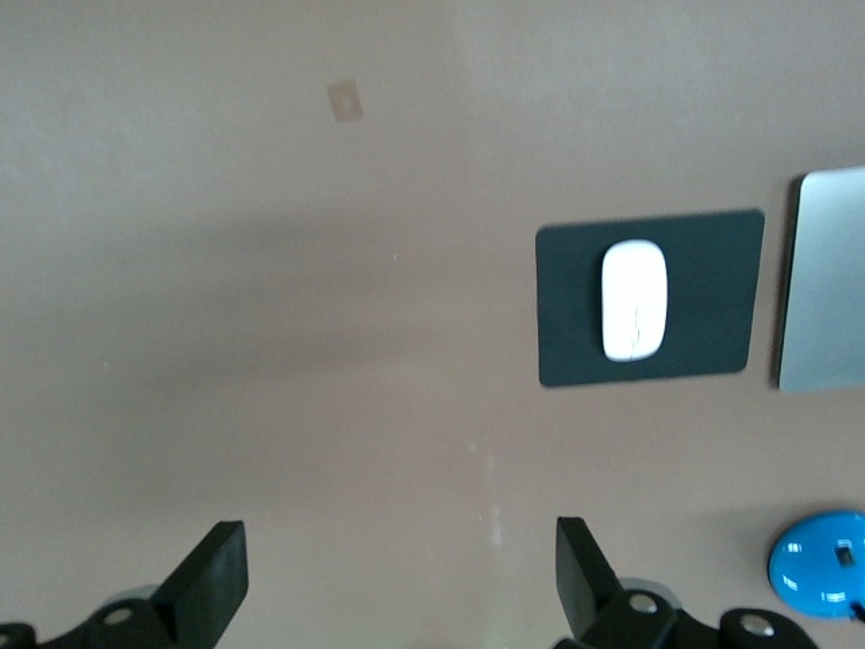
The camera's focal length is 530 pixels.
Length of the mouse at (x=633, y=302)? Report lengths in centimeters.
around 11.8 centimeters
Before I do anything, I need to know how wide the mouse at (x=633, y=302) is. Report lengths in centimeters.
around 6.1 centimeters
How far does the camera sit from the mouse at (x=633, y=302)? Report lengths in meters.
around 0.487 meters
